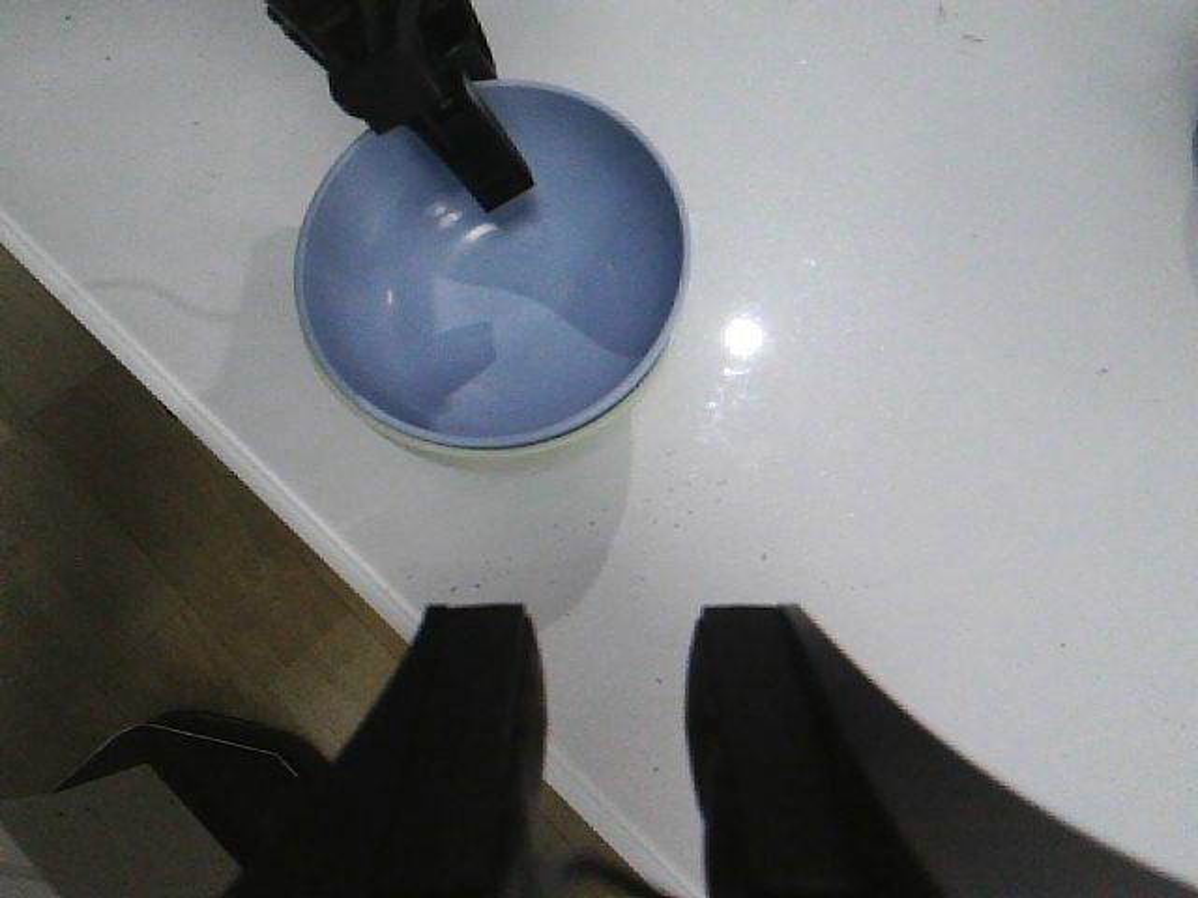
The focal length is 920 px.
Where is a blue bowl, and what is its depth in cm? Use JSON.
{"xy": [476, 328], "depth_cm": 37.3}
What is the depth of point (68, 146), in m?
0.423
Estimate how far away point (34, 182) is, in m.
0.414
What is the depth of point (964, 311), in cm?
39.8
